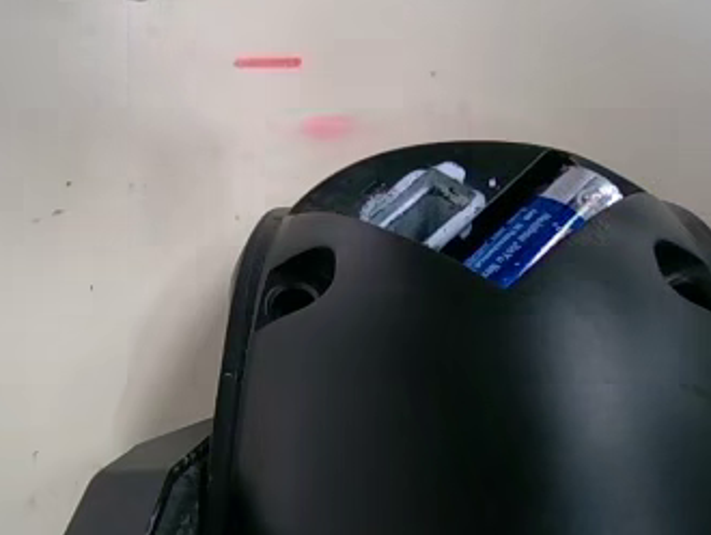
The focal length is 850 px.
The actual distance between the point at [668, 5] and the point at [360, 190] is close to 8.4 cm.
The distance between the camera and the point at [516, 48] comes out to 15.1 cm.
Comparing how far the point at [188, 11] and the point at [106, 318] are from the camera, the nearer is the point at [106, 318].
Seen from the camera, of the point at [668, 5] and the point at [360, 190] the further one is the point at [668, 5].
